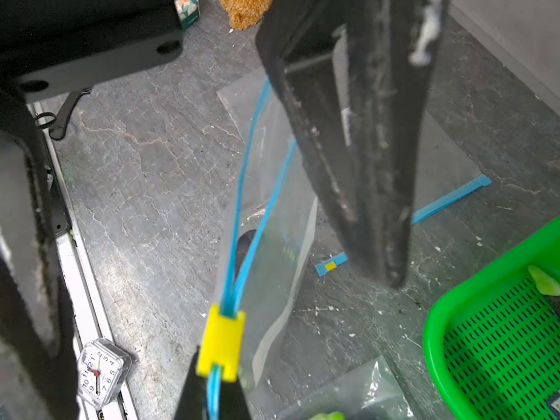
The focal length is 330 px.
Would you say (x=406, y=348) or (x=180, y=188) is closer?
(x=406, y=348)

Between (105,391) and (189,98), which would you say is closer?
(105,391)

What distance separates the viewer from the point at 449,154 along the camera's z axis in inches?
20.88

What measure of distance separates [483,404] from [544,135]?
35.2cm

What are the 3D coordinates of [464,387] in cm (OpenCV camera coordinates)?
(20.4, 18.7, 44.8)

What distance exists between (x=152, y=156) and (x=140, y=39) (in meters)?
0.461

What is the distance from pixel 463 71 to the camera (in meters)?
0.575

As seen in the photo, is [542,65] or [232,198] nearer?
[232,198]

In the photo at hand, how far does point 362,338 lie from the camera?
45.8cm

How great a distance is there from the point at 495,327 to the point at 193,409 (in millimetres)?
487

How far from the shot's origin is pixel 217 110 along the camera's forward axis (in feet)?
1.760

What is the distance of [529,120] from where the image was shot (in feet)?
1.817

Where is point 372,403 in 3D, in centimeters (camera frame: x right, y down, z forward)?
(10.1, 20.7, 43.4)

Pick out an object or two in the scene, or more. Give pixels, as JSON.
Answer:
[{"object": "yellow plastic slider", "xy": [220, 341]}, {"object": "blue zipper track", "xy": [241, 190]}]

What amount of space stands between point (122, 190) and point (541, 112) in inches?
25.11

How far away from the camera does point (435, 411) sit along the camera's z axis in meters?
0.446

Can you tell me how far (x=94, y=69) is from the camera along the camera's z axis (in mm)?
83

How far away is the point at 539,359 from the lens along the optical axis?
0.462 meters
